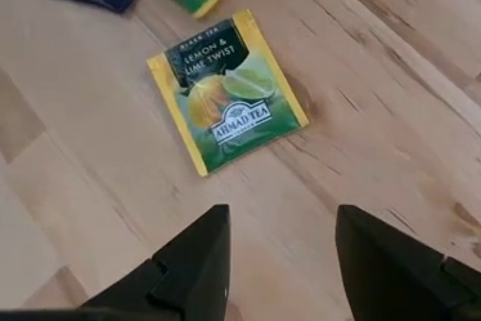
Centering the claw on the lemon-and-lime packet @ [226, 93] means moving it 0.9 in to the left and 0.1 in up.
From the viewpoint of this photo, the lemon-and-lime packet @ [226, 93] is 9.1 in away.
